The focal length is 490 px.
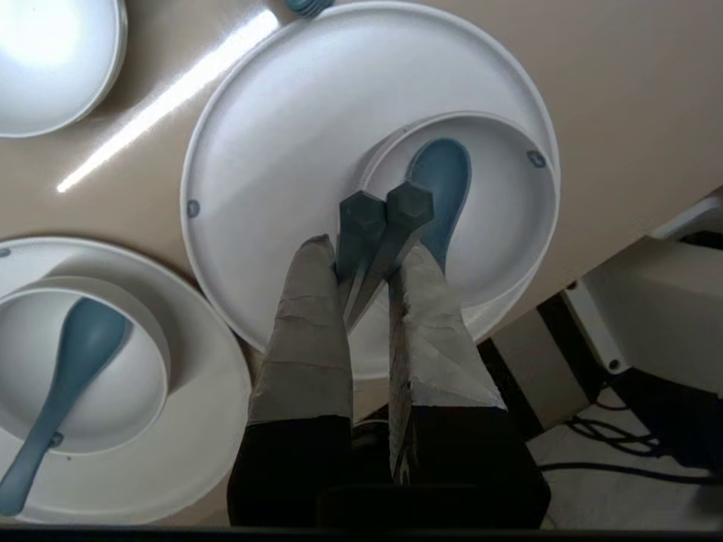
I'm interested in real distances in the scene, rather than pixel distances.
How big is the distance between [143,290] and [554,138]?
28.1 centimetres

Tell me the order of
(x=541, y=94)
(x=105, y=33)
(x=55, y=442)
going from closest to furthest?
(x=105, y=33), (x=55, y=442), (x=541, y=94)

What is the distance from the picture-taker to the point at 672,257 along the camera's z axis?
364 mm

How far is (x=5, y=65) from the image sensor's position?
239mm

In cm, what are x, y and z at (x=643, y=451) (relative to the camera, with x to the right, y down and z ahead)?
(29.0, 18.6, 53.0)

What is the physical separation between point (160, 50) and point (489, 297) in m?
0.240

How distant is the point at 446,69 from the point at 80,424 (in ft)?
1.043

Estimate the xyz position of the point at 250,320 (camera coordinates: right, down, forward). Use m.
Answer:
(-0.077, 0.034, 0.334)

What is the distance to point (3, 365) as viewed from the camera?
0.274 metres

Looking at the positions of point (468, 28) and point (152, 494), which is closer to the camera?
point (468, 28)

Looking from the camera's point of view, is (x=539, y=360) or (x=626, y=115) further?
(x=539, y=360)

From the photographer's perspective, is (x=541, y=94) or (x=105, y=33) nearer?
(x=105, y=33)

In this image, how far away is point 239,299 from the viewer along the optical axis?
1.078 feet

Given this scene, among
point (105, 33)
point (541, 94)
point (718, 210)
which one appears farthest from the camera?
point (718, 210)

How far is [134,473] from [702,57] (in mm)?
497

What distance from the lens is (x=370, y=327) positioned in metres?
0.351

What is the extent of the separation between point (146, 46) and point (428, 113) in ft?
0.563

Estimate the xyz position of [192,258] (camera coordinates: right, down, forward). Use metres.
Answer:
(-0.107, -0.008, 0.304)

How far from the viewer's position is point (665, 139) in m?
0.357

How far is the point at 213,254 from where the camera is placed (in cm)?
31.4

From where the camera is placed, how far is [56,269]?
0.981ft

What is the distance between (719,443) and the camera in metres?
0.494

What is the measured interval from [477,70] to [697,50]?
0.153 m
